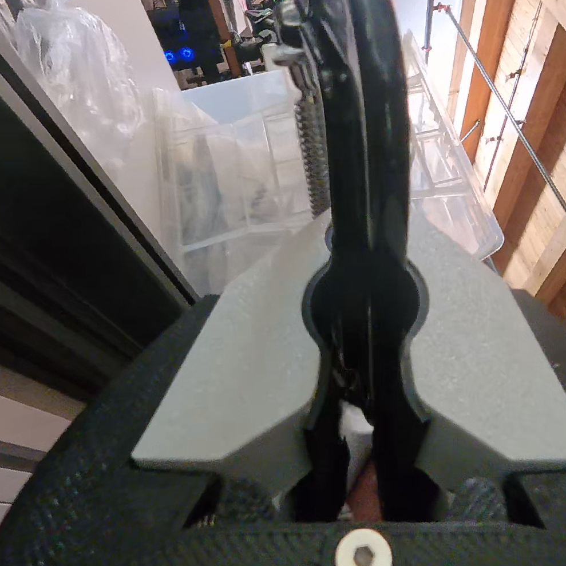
Tell me the distance between the camera and the coil spring at (311,157). Report lengths in mm. Answer: That's 132 mm.
In terms of depth, which comes first from the camera: the spot at (238,120) or the spot at (408,336)? Answer: The nearer one is the spot at (408,336).
How far does the camera sit from the spot at (209,47)? Report lengths in mm. Answer: About 1588 mm from the camera.
Need the closer of the spot at (216,539) and the spot at (7,28) to the camera. Answer: I'd say the spot at (216,539).
Is the spot at (489,407) further away from the camera than the spot at (40,24)? Answer: No
Measure the straight-line distance from the coil spring at (311,157) to the spot at (7,28). Report lengths in mm. Answer: That's roughly 230 mm.
